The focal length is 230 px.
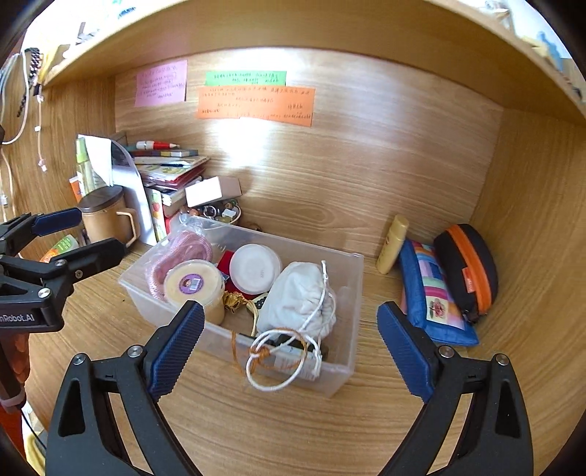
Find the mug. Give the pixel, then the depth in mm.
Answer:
[106, 219], 273 mm

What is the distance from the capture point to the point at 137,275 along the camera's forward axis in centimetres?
22.6

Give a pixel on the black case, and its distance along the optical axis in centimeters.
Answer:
(468, 271), 22.3 centimeters

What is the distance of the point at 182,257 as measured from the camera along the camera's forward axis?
258 millimetres

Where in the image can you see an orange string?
(259, 352)

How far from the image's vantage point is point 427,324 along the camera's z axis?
0.22 m

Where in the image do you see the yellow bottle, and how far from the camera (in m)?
(393, 243), 0.334 m

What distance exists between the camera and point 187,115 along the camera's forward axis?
344 mm

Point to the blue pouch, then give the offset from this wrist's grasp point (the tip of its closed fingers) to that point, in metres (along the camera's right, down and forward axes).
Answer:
[435, 296], offset (0.190, 0.032, 0.116)

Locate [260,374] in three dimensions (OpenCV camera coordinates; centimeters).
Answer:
(-3.0, 14.0, 21.4)

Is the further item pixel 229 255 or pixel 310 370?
pixel 229 255

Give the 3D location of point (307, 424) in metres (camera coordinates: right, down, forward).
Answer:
(0.018, 0.178, 0.171)

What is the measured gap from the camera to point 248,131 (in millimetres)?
345

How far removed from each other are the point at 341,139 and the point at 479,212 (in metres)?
0.27

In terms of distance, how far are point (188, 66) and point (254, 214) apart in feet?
1.06

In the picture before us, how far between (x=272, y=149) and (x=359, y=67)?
199 mm

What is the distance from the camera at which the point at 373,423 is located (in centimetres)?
16.9

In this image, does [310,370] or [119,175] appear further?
[119,175]

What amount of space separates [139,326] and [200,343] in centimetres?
10.1

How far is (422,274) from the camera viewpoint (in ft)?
0.91

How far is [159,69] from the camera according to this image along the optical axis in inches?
11.44

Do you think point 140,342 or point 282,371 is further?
point 140,342
